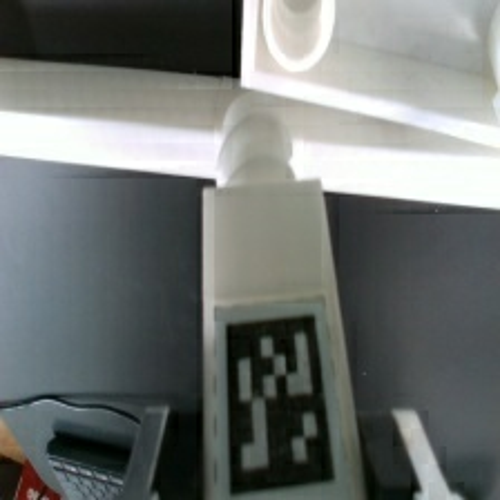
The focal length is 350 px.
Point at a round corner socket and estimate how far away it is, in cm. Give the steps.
Location: (297, 34)
Endpoints: (264, 35), (331, 35)
Span in the image = 331 - 264 = 67 px
True span ≈ 3.1 cm
Distance = focal length · true span / span in the image = 350 · 3.1 / 67 = 16.2 cm
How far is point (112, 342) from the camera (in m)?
0.365
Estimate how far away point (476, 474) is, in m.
0.405
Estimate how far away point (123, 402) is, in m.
0.421
